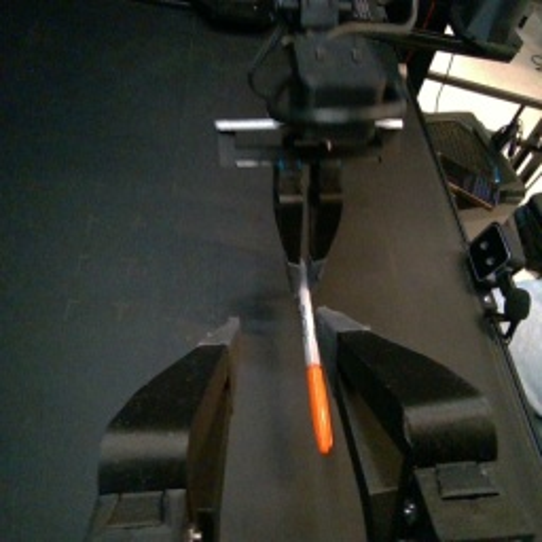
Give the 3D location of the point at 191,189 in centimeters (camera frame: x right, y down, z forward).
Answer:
(-9.6, -7.8, 40.3)

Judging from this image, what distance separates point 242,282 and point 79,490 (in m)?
0.199

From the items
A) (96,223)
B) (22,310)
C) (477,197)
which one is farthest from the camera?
(477,197)

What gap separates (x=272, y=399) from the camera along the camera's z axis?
12.45 inches

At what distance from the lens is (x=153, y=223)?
0.370 metres

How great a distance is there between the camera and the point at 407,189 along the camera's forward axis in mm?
511

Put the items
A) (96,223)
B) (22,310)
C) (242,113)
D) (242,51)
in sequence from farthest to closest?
(242,51) > (242,113) > (96,223) > (22,310)

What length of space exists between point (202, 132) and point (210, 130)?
1.3cm

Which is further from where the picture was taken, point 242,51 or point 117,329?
point 242,51

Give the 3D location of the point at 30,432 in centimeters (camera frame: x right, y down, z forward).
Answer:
(-19.2, 9.5, 26.2)

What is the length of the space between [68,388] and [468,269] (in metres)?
0.488

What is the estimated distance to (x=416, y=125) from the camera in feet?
1.973

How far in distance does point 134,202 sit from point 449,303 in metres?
0.398

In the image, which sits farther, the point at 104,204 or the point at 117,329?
the point at 104,204

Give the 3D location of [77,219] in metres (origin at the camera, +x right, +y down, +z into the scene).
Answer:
(-0.208, -0.045, 0.353)

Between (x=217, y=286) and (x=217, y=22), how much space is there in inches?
16.38

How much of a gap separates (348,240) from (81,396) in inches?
12.78

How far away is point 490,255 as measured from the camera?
16.63 inches

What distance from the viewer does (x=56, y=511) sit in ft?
0.798

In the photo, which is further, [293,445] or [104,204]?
[104,204]

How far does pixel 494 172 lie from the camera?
96.9cm

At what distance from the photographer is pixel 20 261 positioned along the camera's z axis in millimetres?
322

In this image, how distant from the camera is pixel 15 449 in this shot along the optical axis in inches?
10.06
